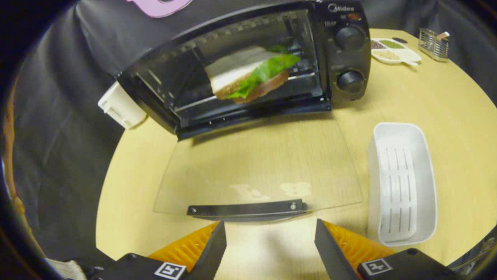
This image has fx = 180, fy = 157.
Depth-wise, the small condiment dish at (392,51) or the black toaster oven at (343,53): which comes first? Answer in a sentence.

The small condiment dish at (392,51) and the black toaster oven at (343,53) differ in depth, and the closer of them is the black toaster oven.

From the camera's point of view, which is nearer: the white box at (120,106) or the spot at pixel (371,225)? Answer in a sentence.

In the comparison between the white box at (120,106) and the spot at pixel (371,225), the closer to the camera is the spot at pixel (371,225).

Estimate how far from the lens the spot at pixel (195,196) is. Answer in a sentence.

The range from the camera to the spot at pixel (195,196) is 26.0 cm.

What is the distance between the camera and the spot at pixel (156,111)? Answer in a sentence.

Relative to the camera, the spot at pixel (156,111) sits at a depth of 27.7 cm.

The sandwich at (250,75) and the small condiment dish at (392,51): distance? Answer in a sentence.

Taking depth into account, the sandwich at (250,75) and the small condiment dish at (392,51) are 41.7 cm apart.

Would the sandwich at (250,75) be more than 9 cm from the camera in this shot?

yes

